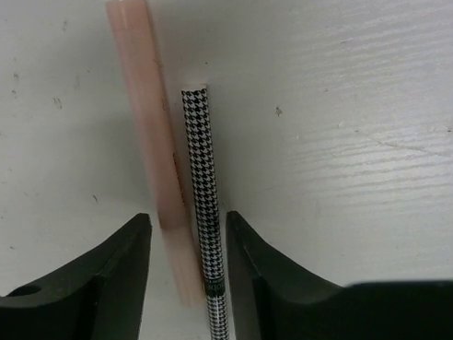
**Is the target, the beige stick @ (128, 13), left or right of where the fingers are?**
Left

